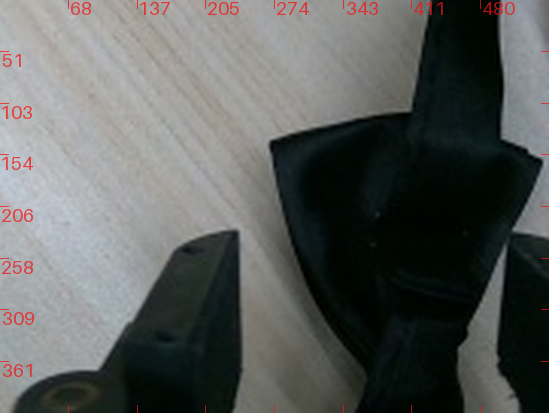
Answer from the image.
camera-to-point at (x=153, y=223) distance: 125 mm
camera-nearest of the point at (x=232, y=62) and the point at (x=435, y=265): the point at (x=435, y=265)
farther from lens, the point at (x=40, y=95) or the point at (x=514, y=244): the point at (x=40, y=95)
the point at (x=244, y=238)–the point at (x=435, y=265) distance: 44 mm
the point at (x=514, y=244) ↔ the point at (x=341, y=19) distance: 57 mm
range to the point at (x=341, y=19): 125 mm
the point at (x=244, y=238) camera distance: 125 mm
